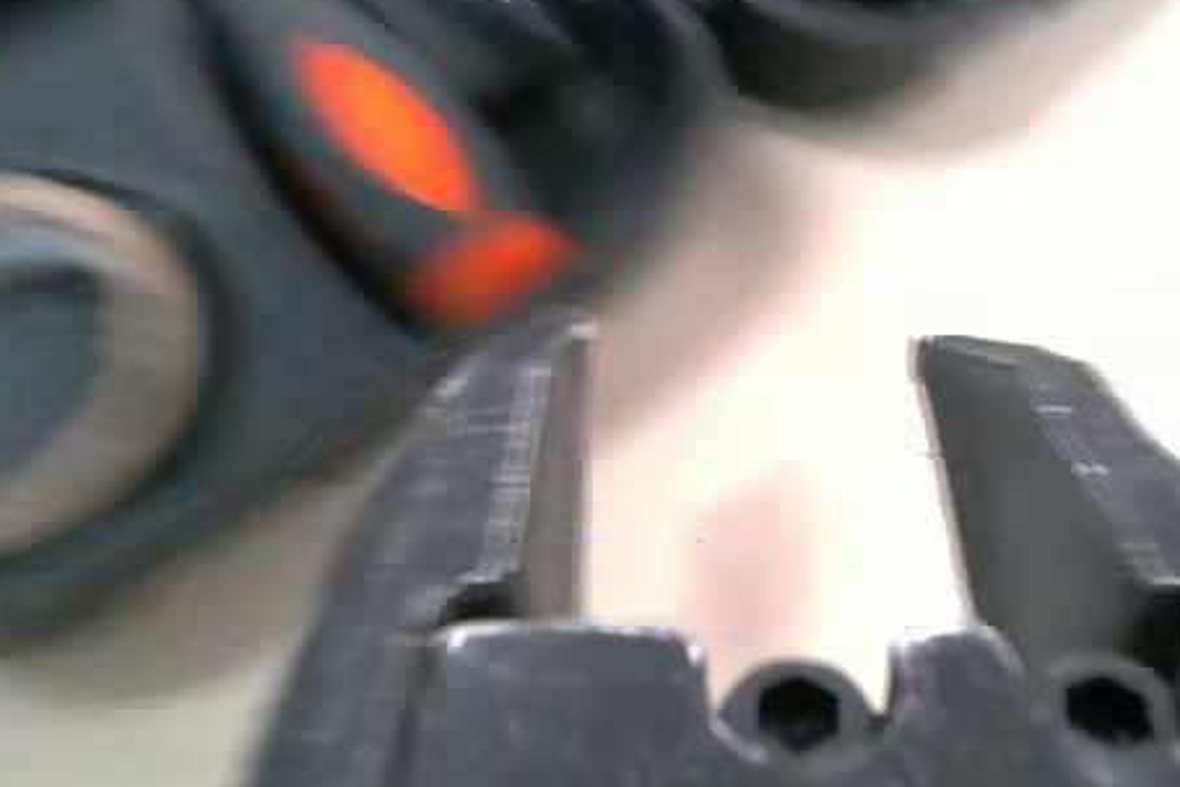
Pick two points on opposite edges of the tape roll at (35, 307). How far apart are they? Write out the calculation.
Actual span ≈ 4.6 cm
Endpoints: (35, 177), (35, 541)
Span in pixels = 541 − 177 = 364 px
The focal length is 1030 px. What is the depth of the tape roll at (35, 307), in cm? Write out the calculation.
Depth = focal length × actual span ÷ span in pixels = 1030 × 4.6 ÷ 364 = 13.0 cm
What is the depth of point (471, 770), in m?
0.052
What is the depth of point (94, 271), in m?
0.125
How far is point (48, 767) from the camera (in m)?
0.118
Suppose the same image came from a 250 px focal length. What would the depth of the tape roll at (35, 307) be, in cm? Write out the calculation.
Depth = focal length × actual span ÷ span in pixels = 250 × 4.6 ÷ 364 = 3.2 cm
